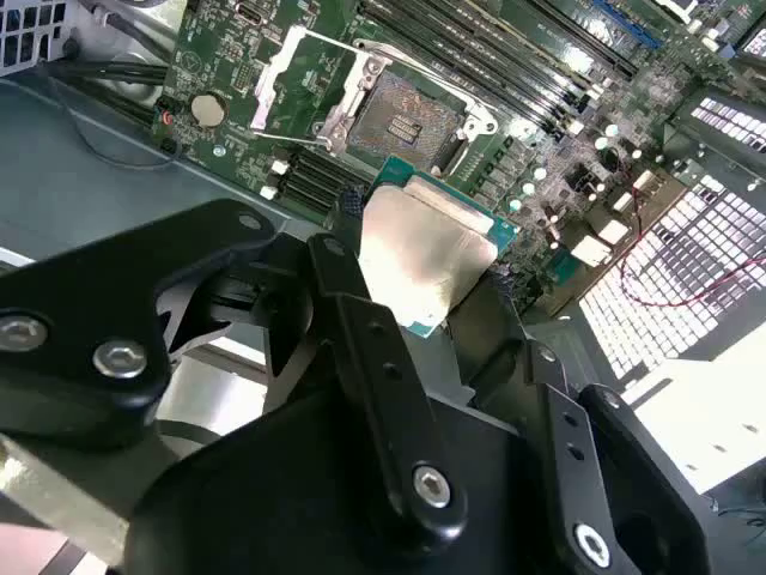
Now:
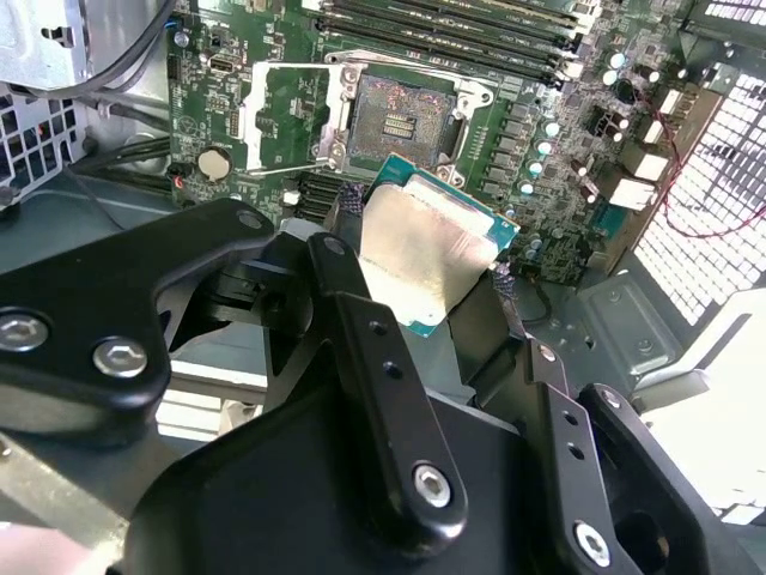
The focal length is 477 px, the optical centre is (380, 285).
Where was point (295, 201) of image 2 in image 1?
[282, 172]
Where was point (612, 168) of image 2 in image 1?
[579, 223]
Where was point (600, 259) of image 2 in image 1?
[546, 301]
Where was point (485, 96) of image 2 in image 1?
[490, 125]
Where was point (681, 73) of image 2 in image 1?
[658, 158]
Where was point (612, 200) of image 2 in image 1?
[573, 251]
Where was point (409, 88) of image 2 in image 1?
[425, 96]
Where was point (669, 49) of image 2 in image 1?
[653, 134]
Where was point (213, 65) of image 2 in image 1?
[240, 11]
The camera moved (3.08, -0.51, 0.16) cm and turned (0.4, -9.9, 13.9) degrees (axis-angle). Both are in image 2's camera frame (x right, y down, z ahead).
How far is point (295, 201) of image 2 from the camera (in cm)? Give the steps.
Same point in image 1: (282, 172)
Lens distortion: small
With the camera's turn undone = (282, 172) rotated by (-0.4, 9.9, -13.9) degrees = (342, 195)
Parallax in x = 342 - 295 = 47 px
Pixels from centre = 342 - 380 = -38 px
Depth = (focal length * move right - pixels from centre * move ahead) / parallax = (477 * 3.08 - (-38) * 0.16) / 47 = (1469.16 - (-6.08)) / 47 = 1475.24 / 47 = 31.4 cm
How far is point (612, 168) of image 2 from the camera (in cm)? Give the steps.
Same point in image 1: (579, 223)
Lens distortion: small
With the camera's turn undone = (579, 223) rotated by (-0.4, 9.9, -13.9) degrees = (660, 160)
Parallax in x = 660 - 612 = 48 px
Pixels from centre = 660 - 380 = 280 px
Depth = (focal length * move right - pixels from centre * move ahead) / parallax = (477 * 3.08 - 280 * 0.16) / 48 = (1469.16 - 44.8) / 48 = 1424.36 / 48 = 29.7 cm
